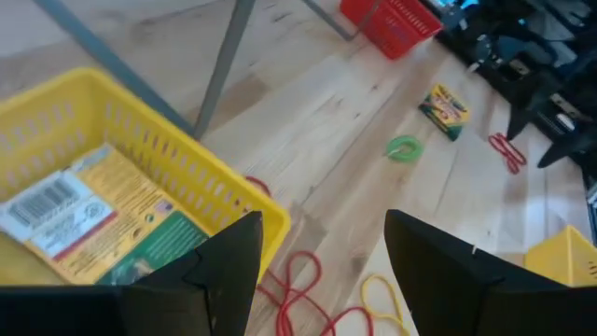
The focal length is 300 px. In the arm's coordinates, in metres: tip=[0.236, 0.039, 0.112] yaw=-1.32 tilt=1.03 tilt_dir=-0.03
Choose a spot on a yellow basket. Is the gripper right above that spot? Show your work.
Yellow basket: pixel (79, 112)
Where the gripper would land: (235, 298)
Error right in the picture ≈ -0.121 m
Error up in the picture ≈ 0.090 m
Picture right, in the arm's axes = (cos(yaw), sin(yaw)) = (cos(-1.32), sin(-1.32)) = (0.248, -0.969)
Picture up, in the arm's axes = (-sin(yaw), cos(yaw)) = (0.969, 0.248)
Move = error right · picture right + error up · picture up = -0.121 · (0.248, -0.969) + 0.090 · (0.969, 0.248) = (0.057, 0.140) m
New position = tip + move = (0.236, 0.039) + (0.057, 0.140) = (0.293, 0.179) m
Length of the move = √(0.057² + 0.140²) = 0.151 m
Lined up (within 0.02 m)? 0.151 ≥ 0.02, so no
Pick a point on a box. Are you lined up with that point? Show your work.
Box: pixel (94, 218)
Where the gripper would land: (235, 298)
Error right in the picture ≈ -0.095 m
Error up in the picture ≈ 0.035 m
Picture right, in the arm's axes = (cos(yaw), sin(yaw)) = (cos(-1.32), sin(-1.32)) = (0.248, -0.969)
Picture up, in the arm's axes = (-sin(yaw), cos(yaw)) = (0.969, 0.248)
Move = error right · picture right + error up · picture up = -0.095 · (0.248, -0.969) + 0.035 · (0.969, 0.248) = (0.010, 0.101) m
New position = tip + move = (0.236, 0.039) + (0.010, 0.101) = (0.246, 0.140) m
Length of the move = √(0.010² + 0.101²) = 0.101 m
Lined up (within 0.02 m)? 0.101 ≥ 0.02, so no
